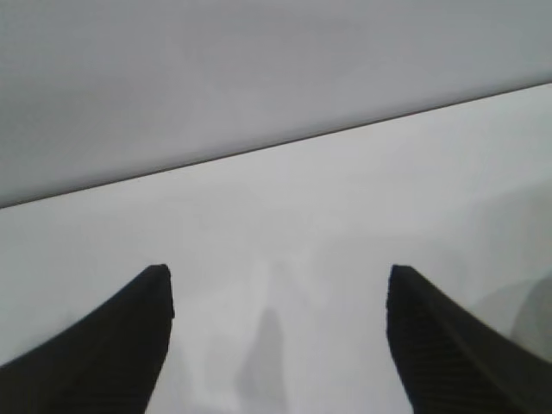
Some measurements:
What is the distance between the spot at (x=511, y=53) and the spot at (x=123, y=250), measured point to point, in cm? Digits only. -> 30.3
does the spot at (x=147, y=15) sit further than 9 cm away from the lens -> yes
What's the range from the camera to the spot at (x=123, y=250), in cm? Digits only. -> 26.4
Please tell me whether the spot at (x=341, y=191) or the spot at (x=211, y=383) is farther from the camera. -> spot at (x=341, y=191)
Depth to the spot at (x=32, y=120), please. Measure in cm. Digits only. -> 23.4
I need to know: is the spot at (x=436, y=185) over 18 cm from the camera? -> yes
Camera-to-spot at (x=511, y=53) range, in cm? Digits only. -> 33.0
